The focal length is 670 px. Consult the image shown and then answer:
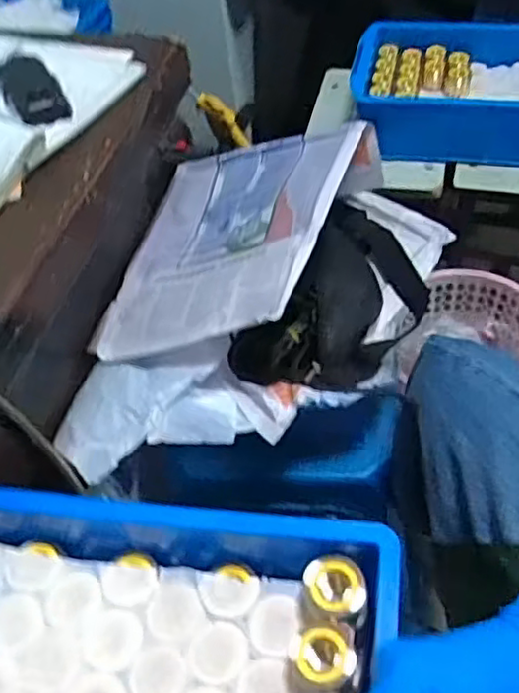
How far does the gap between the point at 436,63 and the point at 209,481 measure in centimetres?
76.1

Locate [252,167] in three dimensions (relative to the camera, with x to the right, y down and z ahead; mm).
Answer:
(-7, -217, 823)

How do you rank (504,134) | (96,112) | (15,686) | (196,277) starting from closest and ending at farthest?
(15,686) → (96,112) → (196,277) → (504,134)

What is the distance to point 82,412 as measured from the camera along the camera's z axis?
69.4cm

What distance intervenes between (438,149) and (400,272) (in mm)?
359

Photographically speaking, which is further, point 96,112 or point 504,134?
point 504,134

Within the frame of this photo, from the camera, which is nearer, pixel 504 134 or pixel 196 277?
pixel 196 277

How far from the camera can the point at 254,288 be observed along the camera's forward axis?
2.097ft

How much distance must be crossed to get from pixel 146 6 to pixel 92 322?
0.82 meters

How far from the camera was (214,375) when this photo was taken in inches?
27.38

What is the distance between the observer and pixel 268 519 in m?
0.45

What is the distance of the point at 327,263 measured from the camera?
2.455ft

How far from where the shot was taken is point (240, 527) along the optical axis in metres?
0.45

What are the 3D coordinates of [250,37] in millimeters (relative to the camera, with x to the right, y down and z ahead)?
(-16, -634, 1404)

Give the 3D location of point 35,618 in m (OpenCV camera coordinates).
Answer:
(-0.157, 0.192, 0.477)

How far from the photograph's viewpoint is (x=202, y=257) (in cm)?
74.5

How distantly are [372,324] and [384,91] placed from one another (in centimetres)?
53.5

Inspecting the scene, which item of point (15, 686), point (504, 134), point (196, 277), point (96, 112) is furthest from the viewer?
point (504, 134)

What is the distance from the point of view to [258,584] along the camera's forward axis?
0.47 m

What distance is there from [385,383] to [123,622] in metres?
0.34

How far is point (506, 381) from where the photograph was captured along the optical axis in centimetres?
55.6

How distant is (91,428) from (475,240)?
3.365ft

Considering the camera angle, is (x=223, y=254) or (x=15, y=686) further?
(x=223, y=254)
